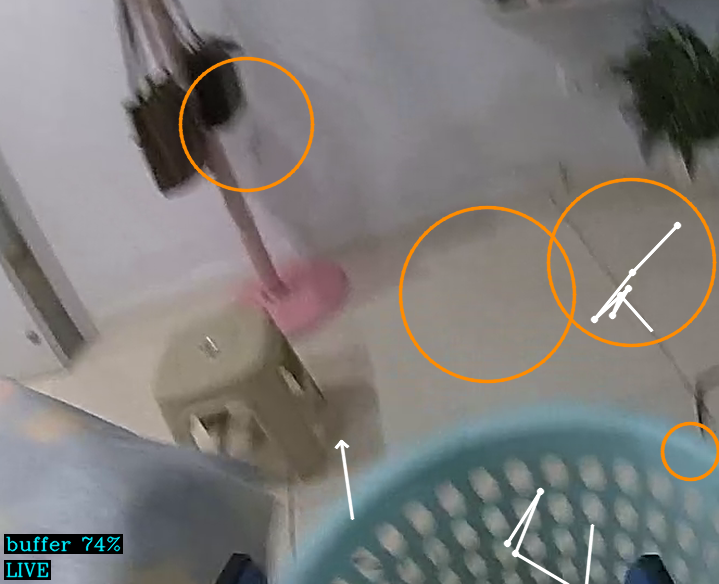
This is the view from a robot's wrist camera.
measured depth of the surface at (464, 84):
1.74 meters
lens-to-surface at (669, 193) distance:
1.71 meters
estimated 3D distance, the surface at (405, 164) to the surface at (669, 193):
0.74 meters
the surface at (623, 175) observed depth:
1.86 meters
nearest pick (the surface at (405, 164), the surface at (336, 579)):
the surface at (336, 579)
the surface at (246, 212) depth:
1.66 meters
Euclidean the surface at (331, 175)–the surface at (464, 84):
0.44 meters
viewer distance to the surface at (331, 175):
1.86 meters
